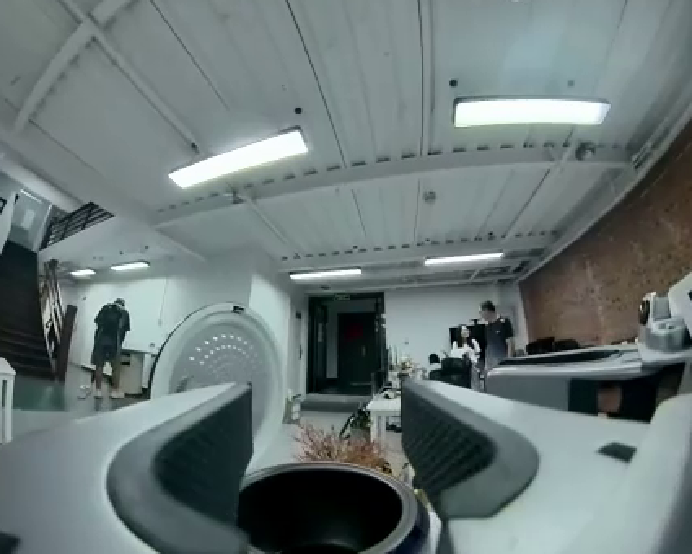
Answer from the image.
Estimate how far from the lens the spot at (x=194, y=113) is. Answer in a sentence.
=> The spot at (x=194, y=113) lies at roughly 145.7 centimeters from the camera.
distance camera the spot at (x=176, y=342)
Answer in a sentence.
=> Along the camera's viewing axis, the spot at (x=176, y=342) is 25.0 centimeters out.
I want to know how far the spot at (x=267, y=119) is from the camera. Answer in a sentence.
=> The distance between the camera and the spot at (x=267, y=119) comes out to 163.1 centimeters.
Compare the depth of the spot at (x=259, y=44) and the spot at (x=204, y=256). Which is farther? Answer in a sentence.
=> Depth comparison of the spot at (x=259, y=44) and the spot at (x=204, y=256): the farther is the spot at (x=204, y=256).
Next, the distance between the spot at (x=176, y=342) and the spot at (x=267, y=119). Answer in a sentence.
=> The actual distance between the spot at (x=176, y=342) and the spot at (x=267, y=119) is close to 194.0 centimeters.
